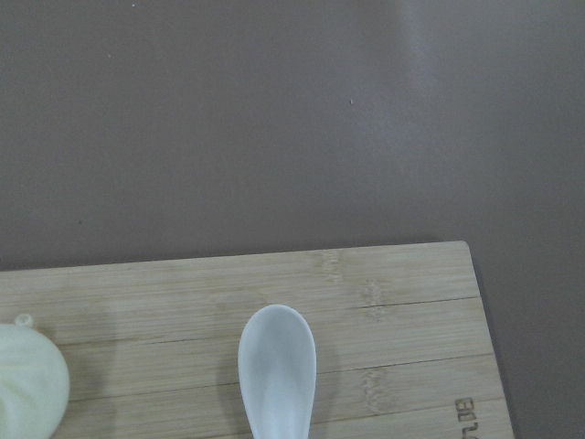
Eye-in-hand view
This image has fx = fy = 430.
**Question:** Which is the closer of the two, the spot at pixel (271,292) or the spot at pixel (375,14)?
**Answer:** spot at pixel (271,292)

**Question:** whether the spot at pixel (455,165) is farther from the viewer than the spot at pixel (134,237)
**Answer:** yes

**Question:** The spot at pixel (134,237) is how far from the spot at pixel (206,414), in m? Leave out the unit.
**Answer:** 0.102

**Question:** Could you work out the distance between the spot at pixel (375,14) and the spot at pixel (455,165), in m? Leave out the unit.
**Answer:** 0.131

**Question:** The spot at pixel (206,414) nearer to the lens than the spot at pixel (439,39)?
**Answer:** yes

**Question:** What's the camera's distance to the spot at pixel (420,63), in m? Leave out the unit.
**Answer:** 0.308

